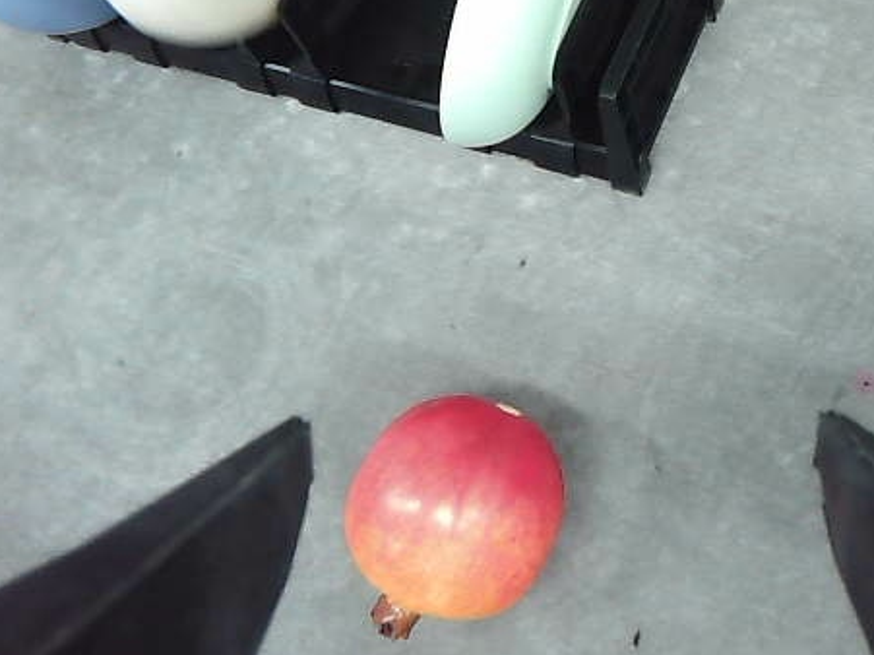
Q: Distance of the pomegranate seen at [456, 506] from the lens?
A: around 11.7 inches
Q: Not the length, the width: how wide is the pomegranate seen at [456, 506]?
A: around 3.2 inches
